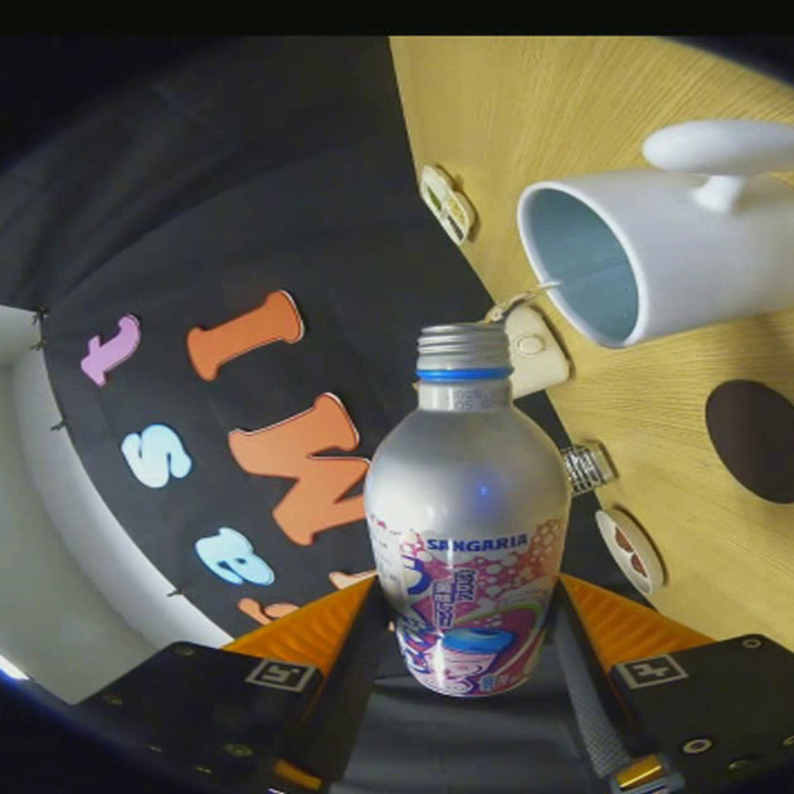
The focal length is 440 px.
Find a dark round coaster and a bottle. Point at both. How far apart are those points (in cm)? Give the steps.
Dark round coaster: pixel (760, 432), depth ≈ 17.7 cm
Bottle: pixel (469, 492), depth ≈ 10.3 cm
Difference in the image plane ≈ 15.8 cm
Depth difference = 17.7 - 10.3 = 7.4 cm
Total distance = sqrt(difference in the image plane^2 + depth difference^2) = sqrt(15.8^2 + 7.4^2) = 17.4 cm
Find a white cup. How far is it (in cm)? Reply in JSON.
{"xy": [681, 247], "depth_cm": 7.9}
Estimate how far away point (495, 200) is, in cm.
32.4
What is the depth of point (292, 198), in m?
0.681
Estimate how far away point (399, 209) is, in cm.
68.6
